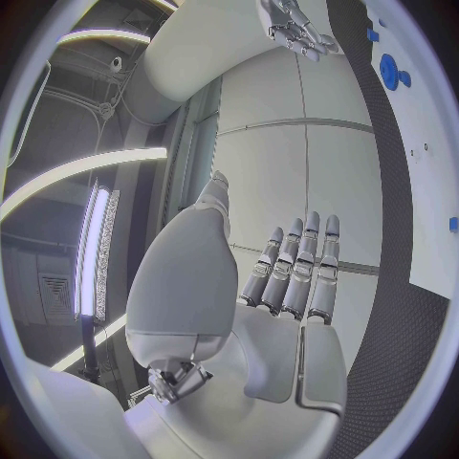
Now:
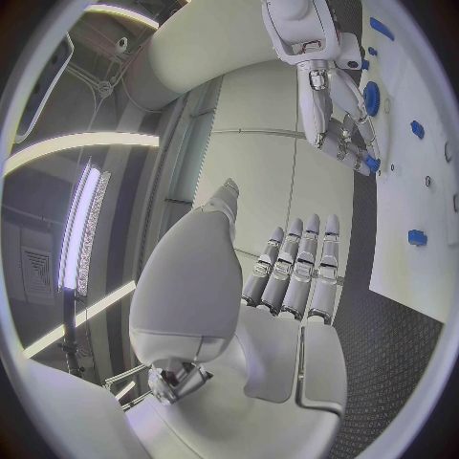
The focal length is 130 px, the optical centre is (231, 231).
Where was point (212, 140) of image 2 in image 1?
[219, 142]
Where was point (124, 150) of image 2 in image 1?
[133, 167]
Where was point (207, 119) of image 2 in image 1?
[211, 122]
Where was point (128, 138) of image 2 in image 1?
[136, 154]
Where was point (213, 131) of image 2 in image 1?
[219, 133]
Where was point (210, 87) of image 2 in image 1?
[211, 90]
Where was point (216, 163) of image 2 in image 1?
[226, 165]
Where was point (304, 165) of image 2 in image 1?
[317, 153]
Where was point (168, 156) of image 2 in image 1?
[177, 166]
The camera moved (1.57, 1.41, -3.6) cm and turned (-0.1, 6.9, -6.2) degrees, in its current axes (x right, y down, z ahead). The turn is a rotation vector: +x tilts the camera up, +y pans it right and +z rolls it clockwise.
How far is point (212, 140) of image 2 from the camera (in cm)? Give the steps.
Same point in image 1: (219, 142)
Lens distortion: too large to triangulate
Depth by eye ≈ 127.6 cm
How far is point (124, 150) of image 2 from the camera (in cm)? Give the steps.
Same point in image 1: (133, 167)
Lens distortion: too large to triangulate
Depth by eye ≈ 143.5 cm
